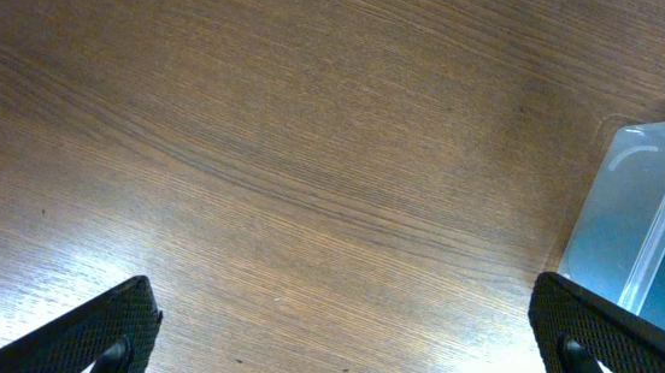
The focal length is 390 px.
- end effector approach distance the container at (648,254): 8.7 centimetres
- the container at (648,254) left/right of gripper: right
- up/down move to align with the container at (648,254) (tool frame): 6.1 centimetres down
